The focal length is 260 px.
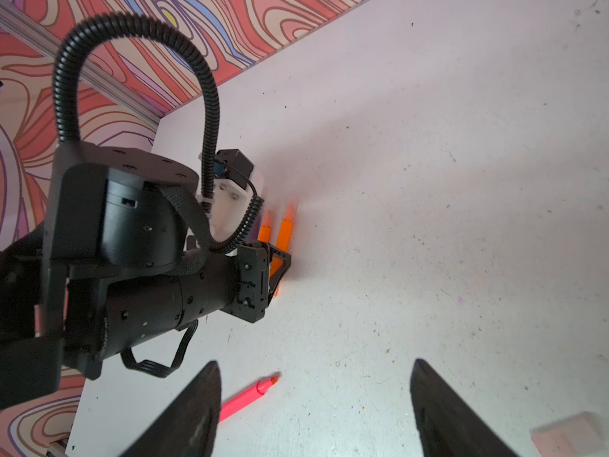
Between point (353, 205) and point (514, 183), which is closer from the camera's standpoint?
point (514, 183)

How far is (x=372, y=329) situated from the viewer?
26.1 centimetres

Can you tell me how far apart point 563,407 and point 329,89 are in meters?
0.413

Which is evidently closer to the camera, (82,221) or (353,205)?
(82,221)

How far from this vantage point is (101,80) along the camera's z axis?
2.093ft

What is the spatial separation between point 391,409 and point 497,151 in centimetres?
24.9

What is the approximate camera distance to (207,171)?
21.9 cm

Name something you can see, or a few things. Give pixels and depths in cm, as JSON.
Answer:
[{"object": "pink eraser", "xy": [568, 437], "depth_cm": 17.2}]

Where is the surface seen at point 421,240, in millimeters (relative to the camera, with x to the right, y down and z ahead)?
(119, 11, 261)

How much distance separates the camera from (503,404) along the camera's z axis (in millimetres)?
194

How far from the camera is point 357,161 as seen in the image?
1.084 ft

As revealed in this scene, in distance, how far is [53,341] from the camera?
0.141m

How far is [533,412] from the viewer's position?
0.184m

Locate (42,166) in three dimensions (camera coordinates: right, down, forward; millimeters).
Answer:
(-542, -121, 550)

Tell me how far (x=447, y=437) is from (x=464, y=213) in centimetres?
22.2

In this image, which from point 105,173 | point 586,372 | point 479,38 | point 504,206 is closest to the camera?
point 105,173

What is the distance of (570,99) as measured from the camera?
227 millimetres

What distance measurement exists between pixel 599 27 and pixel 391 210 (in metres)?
0.240
